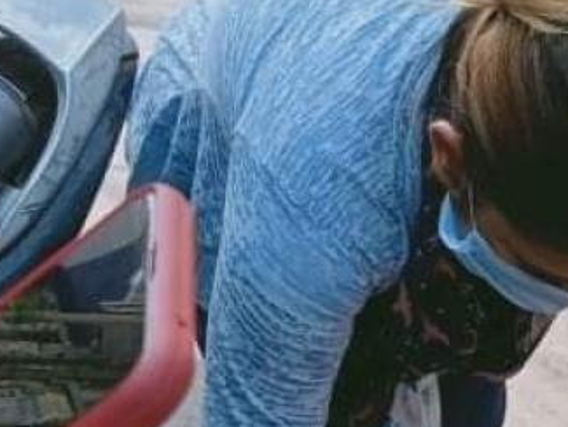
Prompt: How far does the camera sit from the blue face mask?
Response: 2.48 meters

